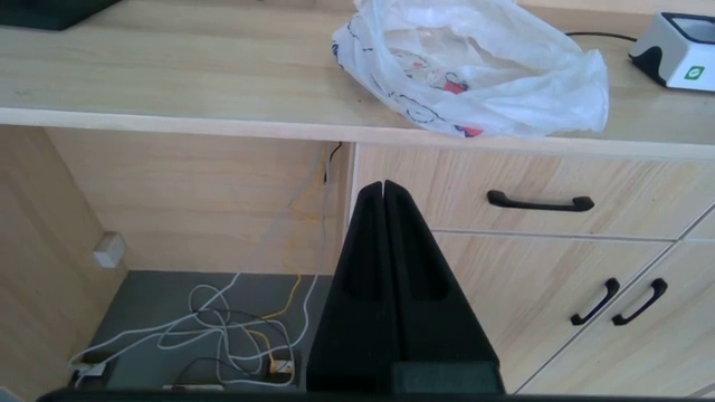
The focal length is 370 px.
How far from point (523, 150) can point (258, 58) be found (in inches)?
12.97

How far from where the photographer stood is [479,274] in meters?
0.531

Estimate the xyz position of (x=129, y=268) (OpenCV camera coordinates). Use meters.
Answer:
(-0.768, 0.209, 1.231)

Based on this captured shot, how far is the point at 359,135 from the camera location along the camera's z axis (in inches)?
14.29

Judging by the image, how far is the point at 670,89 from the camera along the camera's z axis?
49.0 centimetres

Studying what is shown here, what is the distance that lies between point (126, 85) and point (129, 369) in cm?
96.4

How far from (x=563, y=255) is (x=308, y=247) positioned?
2.671 ft

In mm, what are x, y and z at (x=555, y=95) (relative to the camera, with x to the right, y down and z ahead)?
(167, -94, 310)

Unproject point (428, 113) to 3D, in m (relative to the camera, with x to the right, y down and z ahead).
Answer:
(0.062, -0.082, 0.324)

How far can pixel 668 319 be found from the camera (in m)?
0.638

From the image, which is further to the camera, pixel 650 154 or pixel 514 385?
pixel 514 385

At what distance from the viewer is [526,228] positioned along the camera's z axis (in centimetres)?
46.6

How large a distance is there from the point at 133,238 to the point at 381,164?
1.046 metres

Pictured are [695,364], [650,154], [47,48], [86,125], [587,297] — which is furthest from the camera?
[695,364]

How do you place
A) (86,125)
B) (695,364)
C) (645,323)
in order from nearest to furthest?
(86,125) → (645,323) → (695,364)

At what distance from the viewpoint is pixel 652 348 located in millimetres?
713

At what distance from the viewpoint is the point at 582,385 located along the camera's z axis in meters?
0.828

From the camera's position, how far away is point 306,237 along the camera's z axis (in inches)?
45.42

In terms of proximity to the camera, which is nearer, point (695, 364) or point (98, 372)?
point (695, 364)

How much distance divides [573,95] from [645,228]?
11.00 inches

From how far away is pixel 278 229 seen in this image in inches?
44.32

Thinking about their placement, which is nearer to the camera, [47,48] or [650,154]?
[650,154]

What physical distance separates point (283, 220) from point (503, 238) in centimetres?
74.5
